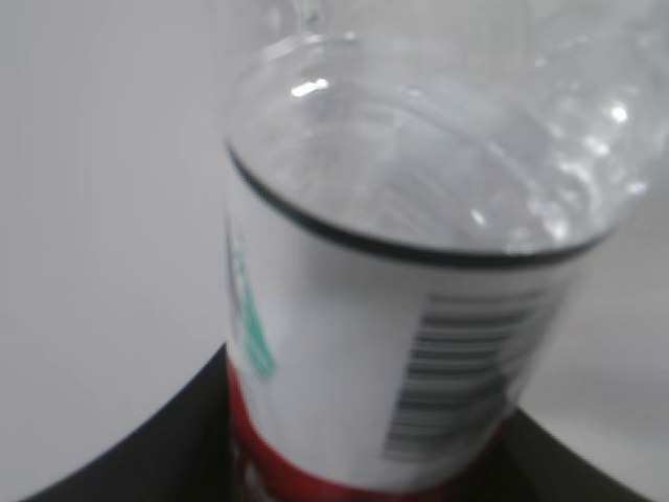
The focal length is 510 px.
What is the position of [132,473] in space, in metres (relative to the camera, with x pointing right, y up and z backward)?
(-0.028, -0.032, -0.070)

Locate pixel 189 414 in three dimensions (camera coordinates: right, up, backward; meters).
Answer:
(-0.025, -0.030, -0.086)

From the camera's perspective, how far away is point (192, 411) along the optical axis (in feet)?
0.285

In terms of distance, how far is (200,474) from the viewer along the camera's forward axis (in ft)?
0.268

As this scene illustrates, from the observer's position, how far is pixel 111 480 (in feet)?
0.223

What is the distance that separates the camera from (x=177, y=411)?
0.285 ft

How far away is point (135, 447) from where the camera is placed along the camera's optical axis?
0.077 m

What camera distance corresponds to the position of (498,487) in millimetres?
78

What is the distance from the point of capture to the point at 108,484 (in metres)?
0.067

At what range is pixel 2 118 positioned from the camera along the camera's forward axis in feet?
0.764

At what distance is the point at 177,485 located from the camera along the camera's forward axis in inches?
2.74

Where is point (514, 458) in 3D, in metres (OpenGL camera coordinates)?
(0.026, -0.033, -0.076)

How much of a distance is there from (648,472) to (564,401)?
0.133ft
